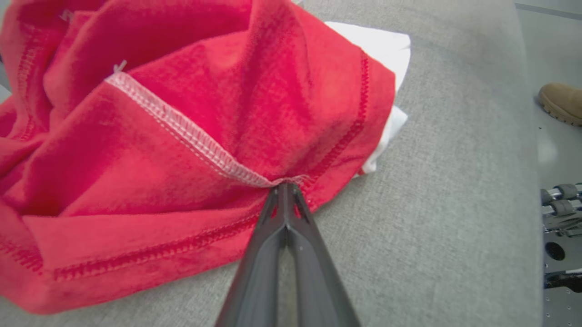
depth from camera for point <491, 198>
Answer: ~11.9 cm
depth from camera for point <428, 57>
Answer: ~19.1 cm
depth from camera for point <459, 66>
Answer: ~18.3 cm
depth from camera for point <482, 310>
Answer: ~9.1 cm
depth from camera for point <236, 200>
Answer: ~9.9 cm
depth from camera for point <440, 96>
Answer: ~16.5 cm
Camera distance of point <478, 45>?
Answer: ~19.8 cm
